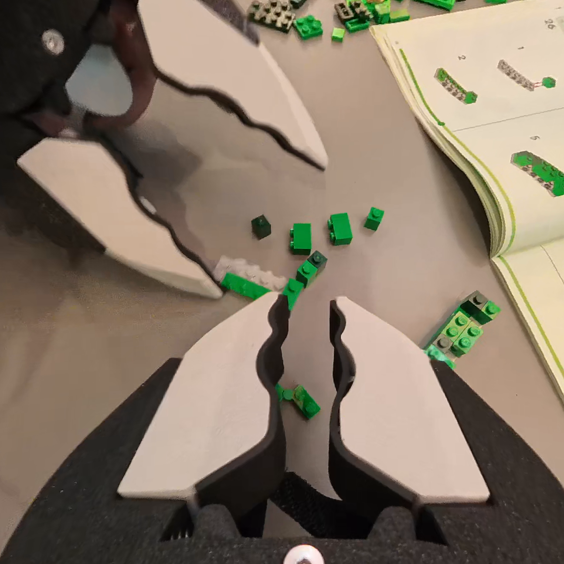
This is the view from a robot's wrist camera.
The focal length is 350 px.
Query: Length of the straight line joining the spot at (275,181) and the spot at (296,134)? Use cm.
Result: Roughly 6.0 cm.
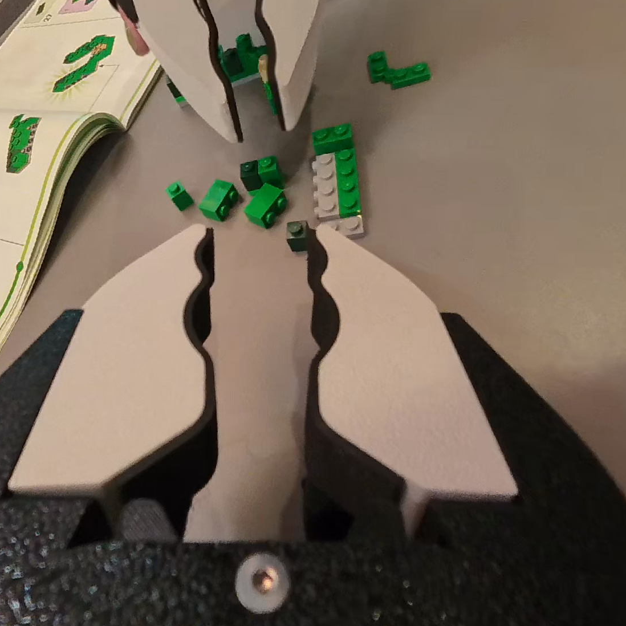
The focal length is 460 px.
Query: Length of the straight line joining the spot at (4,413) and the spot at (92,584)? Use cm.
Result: Roughly 3.4 cm.
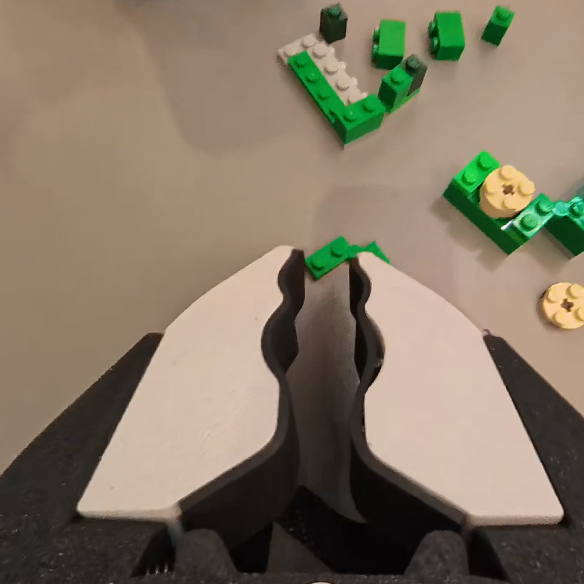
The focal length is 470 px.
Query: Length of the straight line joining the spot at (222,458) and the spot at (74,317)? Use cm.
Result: Roughly 10.7 cm.
